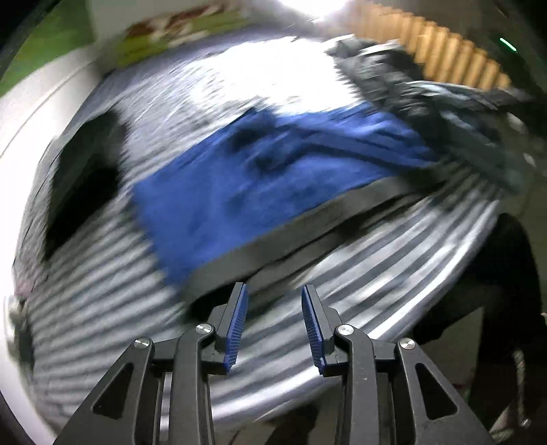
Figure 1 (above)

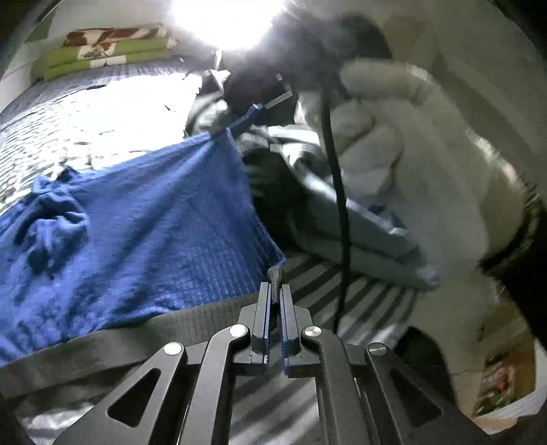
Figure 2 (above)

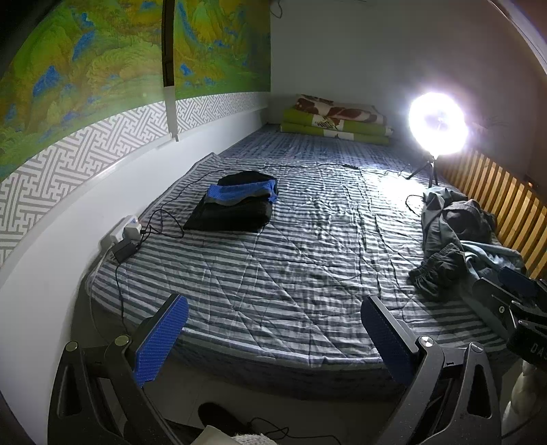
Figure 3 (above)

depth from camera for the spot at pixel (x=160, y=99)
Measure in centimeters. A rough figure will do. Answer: 54 cm.
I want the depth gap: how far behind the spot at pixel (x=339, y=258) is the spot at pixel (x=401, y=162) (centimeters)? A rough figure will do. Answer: 62 cm.
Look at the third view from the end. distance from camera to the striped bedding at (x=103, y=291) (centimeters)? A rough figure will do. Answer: 20 cm.
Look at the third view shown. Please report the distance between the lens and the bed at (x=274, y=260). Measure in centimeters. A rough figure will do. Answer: 49 cm.
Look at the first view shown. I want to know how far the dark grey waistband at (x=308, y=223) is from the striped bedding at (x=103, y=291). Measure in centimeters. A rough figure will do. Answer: 28 cm.
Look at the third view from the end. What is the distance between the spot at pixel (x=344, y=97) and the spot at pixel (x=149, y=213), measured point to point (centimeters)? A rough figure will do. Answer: 44 cm.
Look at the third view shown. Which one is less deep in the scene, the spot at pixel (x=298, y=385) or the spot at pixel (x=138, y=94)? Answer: The spot at pixel (x=298, y=385).
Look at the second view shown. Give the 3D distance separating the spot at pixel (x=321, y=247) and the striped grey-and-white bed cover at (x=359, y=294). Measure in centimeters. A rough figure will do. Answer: 8 cm.
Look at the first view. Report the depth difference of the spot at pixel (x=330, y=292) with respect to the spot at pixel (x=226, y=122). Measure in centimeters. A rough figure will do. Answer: -13 cm.
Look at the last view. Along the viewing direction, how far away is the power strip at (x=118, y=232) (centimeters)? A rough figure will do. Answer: 51 cm.
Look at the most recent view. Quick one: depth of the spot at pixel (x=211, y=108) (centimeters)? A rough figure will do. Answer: 87 cm.
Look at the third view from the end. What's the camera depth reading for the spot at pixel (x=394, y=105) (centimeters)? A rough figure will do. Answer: 30 cm.
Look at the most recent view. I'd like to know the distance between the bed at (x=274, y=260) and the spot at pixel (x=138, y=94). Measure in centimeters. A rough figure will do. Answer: 65 cm.
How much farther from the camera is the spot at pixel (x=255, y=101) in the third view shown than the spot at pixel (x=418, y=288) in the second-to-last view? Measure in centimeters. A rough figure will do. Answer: 117 cm.
